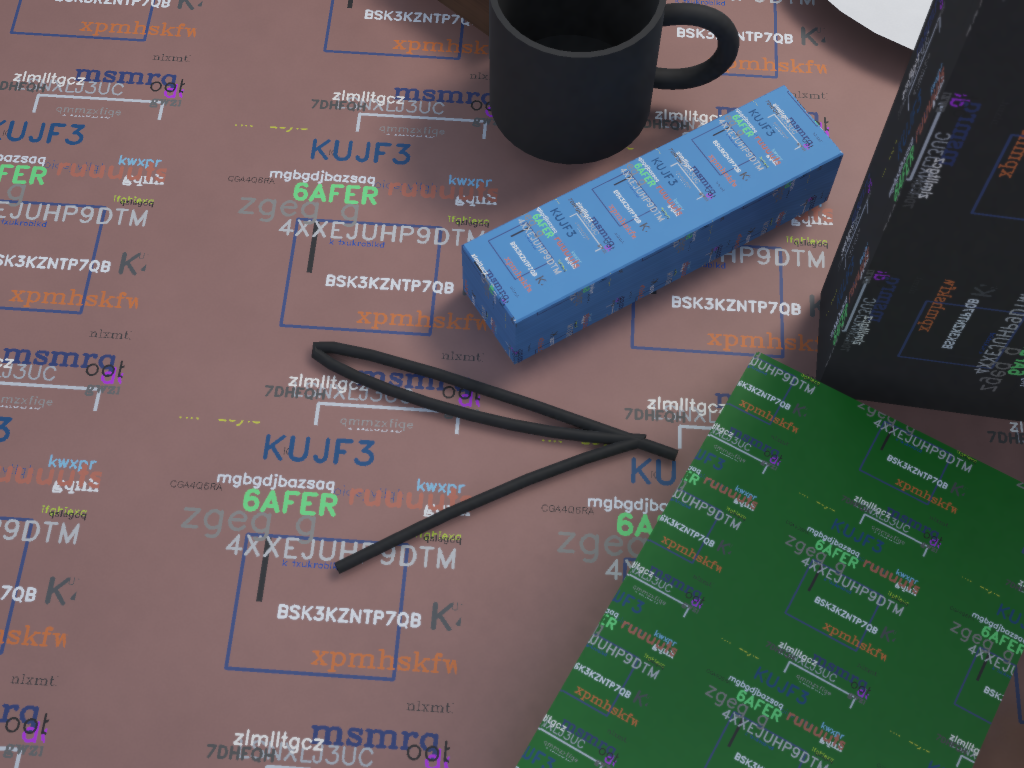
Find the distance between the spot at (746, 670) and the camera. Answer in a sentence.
In camera coordinates, the spot at (746, 670) has a depth of 553 mm.
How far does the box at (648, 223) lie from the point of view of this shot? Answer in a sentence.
The photo places the box at (648, 223) at a depth of 637 mm.
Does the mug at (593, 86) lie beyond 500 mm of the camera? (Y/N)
Y.
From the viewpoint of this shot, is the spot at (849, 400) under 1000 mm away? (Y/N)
Y.
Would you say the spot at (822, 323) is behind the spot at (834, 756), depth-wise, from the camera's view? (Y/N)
Y.
